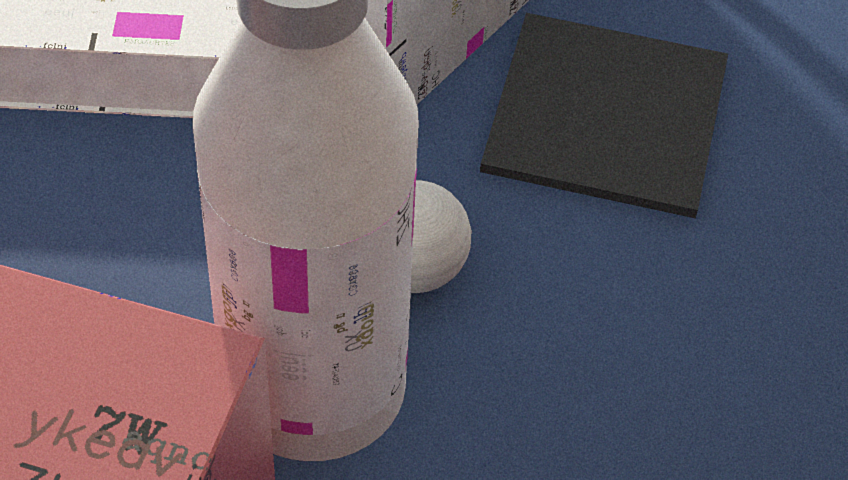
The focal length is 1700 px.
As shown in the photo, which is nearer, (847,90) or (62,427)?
(62,427)

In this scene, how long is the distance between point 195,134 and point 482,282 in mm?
151

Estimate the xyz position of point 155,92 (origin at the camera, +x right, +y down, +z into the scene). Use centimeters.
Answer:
(-9.0, -4.9, 57.1)

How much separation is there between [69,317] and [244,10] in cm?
10.4

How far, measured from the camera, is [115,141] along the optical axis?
57.0 centimetres

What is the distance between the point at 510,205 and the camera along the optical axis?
55.9 cm

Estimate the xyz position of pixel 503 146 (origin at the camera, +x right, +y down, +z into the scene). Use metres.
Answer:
(0.027, -0.031, 0.568)

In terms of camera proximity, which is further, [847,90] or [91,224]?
[847,90]

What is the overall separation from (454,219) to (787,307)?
11.1 cm

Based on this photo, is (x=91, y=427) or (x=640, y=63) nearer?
(x=91, y=427)

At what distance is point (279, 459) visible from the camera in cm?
49.8

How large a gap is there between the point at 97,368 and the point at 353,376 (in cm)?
7.5

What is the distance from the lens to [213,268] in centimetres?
44.8

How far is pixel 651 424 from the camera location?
1.673ft

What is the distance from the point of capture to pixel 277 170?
0.398 m

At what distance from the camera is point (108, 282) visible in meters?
0.534

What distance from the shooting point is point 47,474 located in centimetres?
40.7
